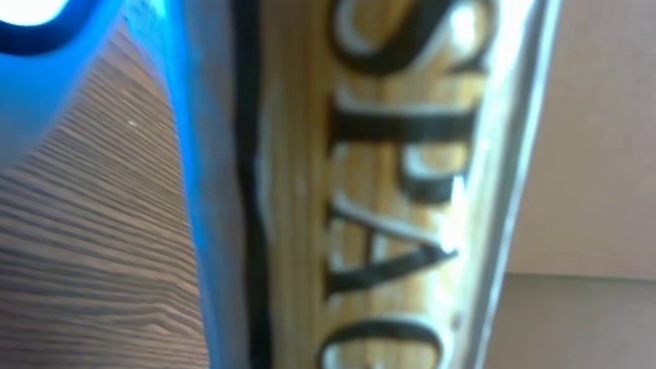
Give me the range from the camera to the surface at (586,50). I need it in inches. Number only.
9.7
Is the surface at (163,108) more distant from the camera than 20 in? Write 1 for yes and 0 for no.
0
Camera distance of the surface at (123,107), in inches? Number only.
6.9
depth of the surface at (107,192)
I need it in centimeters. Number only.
16.7
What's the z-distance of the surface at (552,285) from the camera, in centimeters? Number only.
59.5
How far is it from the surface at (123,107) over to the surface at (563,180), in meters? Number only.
0.382
